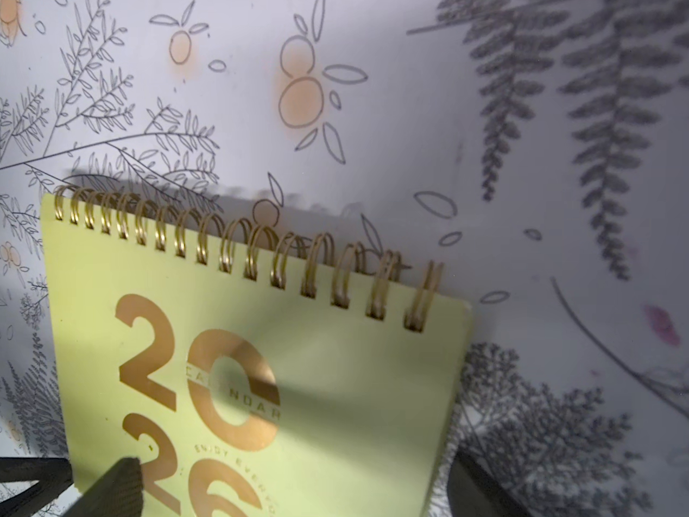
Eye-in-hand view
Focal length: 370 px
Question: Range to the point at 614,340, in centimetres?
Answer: About 8.3 centimetres

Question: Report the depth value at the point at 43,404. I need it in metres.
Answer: About 0.179 metres

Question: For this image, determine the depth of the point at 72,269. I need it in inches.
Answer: About 4.8 inches

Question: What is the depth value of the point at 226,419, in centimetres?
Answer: About 11.0 centimetres

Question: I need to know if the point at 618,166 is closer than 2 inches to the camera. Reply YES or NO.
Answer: NO

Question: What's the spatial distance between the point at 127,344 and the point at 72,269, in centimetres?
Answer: About 3.4 centimetres

